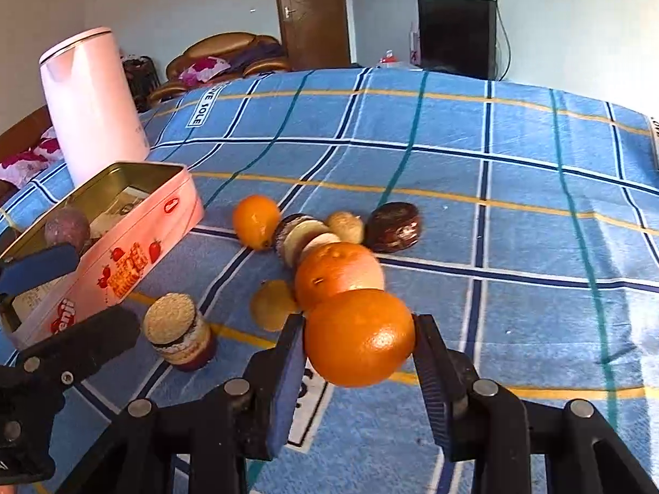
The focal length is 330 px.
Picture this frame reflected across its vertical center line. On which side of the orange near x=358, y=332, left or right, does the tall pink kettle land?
Right.
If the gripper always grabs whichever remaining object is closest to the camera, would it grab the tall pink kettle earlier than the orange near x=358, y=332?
No.
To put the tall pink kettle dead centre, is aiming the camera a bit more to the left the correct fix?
Yes.
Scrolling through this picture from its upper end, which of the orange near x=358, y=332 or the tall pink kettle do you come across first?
The tall pink kettle.
